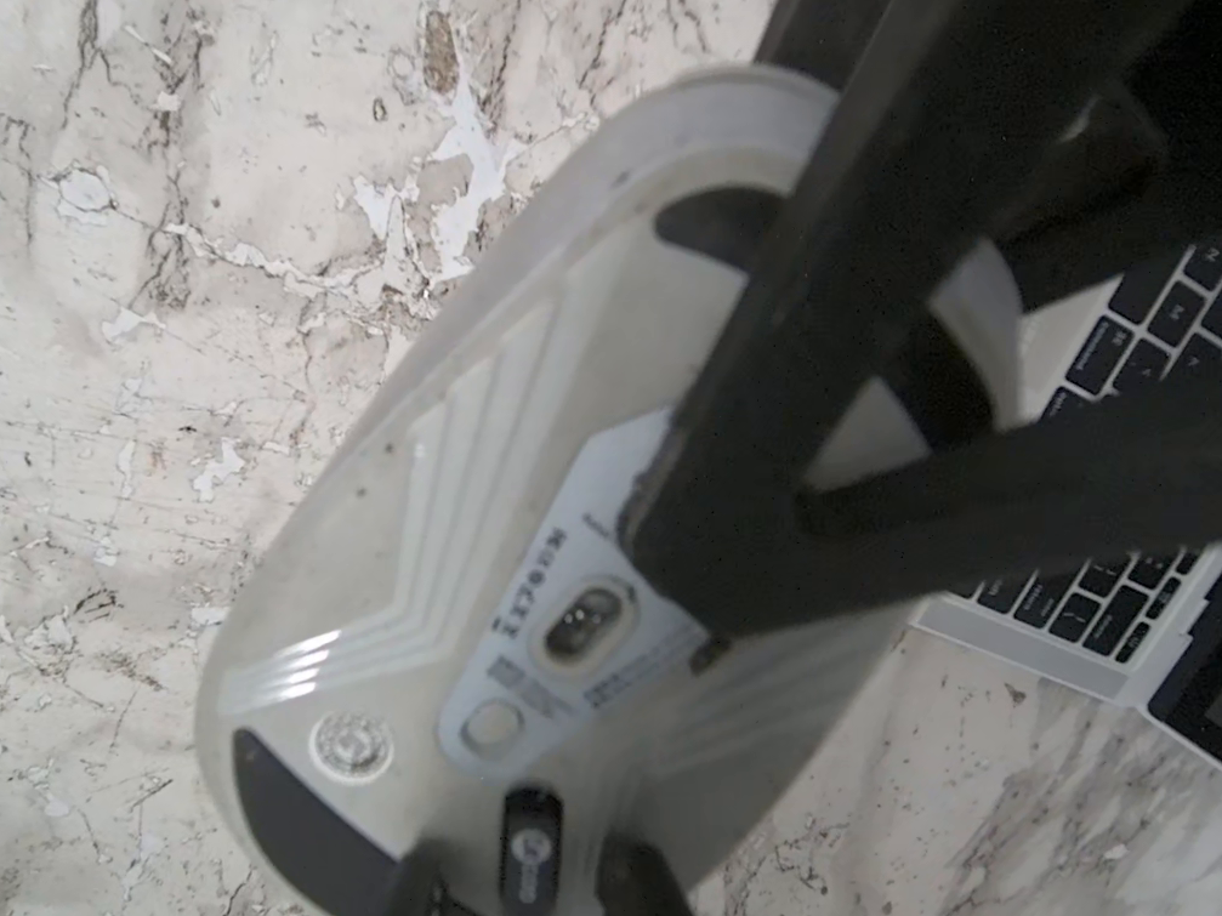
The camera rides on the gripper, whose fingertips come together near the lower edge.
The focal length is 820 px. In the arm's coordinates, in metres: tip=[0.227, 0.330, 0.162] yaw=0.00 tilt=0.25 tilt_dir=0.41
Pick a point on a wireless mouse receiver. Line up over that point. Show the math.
Wireless mouse receiver: at (530, 853)
Where the gripper would land: (512, 906)
Gap right in the image ≈ 0.001 m
Gap up in the image ≈ 0.010 m
Image right, in the arm's axes = (cos(yaw), sin(yaw)) = (cos(0.00), sin(0.00)) = (1.000, 0.000)
Image up, in the arm's axes = (-sin(yaw), cos(yaw)) = (0.000, 1.000)
Move = gap right × image right + gap up × image up = 0.001 × (1.000, 0.000) + 0.010 × (0.000, 1.000) = (0.001, 0.010) m
Target = tip + move = (0.227, 0.330) + (0.001, 0.010) = (0.228, 0.340) m
Distance to move = √(0.001² + 0.010²) = 0.010 m
Lined up before moving (within 0.02 m)? 0.010 < 0.02, so yes
